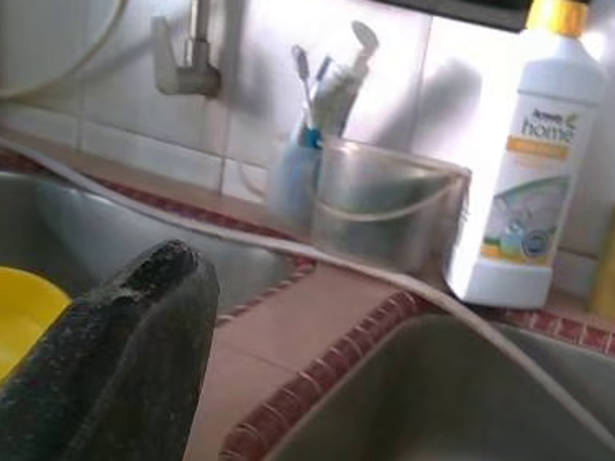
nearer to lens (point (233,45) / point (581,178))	point (581,178)
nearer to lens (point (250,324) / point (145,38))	point (250,324)
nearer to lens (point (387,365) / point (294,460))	point (294,460)
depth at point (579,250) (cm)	53.1
